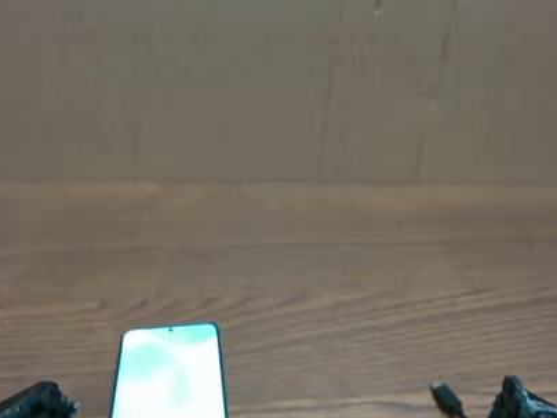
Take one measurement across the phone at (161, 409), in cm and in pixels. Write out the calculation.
Real span ≈ 7.4 cm
Endpoints: (112, 409), (225, 409)
Span in the image = 225 − 112 = 113 px
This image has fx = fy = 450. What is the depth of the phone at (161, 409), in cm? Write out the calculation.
Distance = focal length × real span ÷ span in the image = 450 × 7.4 ÷ 113 = 29.5 cm
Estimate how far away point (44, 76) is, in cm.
52.5
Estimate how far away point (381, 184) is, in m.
0.653
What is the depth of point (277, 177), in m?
0.633
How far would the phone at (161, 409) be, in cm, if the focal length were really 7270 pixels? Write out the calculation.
Distance = focal length × real span ÷ span in the image = 7270 × 7.4 ÷ 113 = 476.1 cm
